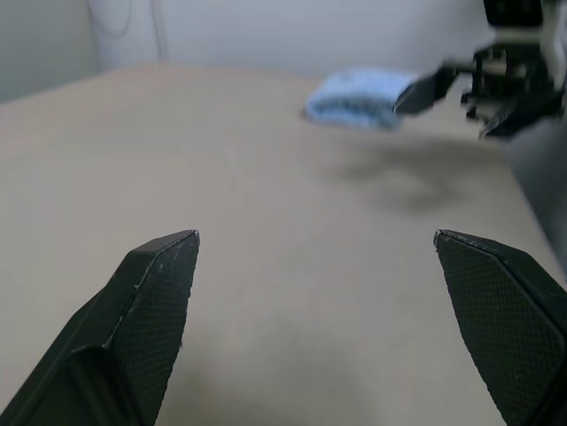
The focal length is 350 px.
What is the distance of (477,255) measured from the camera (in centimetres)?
8.1

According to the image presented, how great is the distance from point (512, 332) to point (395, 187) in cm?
28.3

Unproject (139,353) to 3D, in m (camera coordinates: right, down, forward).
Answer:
(-0.027, 0.026, 0.064)

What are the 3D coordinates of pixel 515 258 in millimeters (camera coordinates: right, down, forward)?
(50, 9, 74)

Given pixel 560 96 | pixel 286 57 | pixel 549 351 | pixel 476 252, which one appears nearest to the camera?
pixel 549 351

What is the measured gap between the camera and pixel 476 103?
0.29 m

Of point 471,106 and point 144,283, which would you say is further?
point 471,106

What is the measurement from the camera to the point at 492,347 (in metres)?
0.07

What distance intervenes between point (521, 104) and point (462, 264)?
0.23m

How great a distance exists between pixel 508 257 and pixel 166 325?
76 mm

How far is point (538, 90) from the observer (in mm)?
255

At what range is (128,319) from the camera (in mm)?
61

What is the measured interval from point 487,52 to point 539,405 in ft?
0.96

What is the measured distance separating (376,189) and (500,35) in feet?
0.52

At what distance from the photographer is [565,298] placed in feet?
0.21

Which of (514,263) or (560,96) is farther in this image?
(560,96)

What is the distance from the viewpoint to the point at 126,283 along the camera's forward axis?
0.219ft

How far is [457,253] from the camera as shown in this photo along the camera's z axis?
91 millimetres

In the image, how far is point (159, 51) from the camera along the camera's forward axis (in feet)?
3.19

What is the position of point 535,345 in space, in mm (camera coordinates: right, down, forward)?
(46, 24, 62)

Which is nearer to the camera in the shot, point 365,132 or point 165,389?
point 165,389

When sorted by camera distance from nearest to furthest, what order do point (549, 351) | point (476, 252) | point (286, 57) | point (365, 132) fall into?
point (549, 351)
point (476, 252)
point (365, 132)
point (286, 57)
